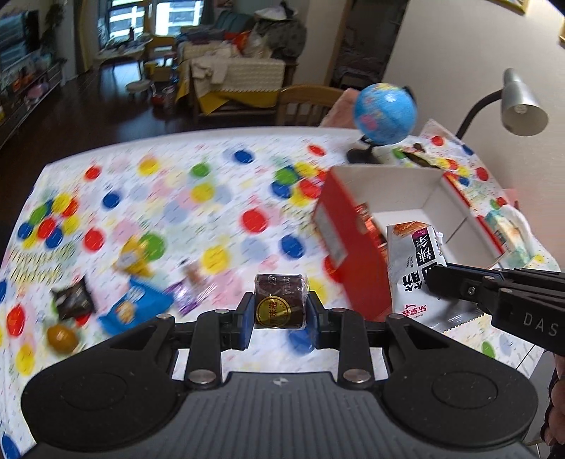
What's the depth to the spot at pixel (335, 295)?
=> 35.9 centimetres
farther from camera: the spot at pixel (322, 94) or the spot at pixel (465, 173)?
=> The spot at pixel (322, 94)
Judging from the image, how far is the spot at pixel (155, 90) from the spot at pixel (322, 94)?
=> 211.0 centimetres
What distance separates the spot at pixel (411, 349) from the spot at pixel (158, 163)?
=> 52.8 centimetres
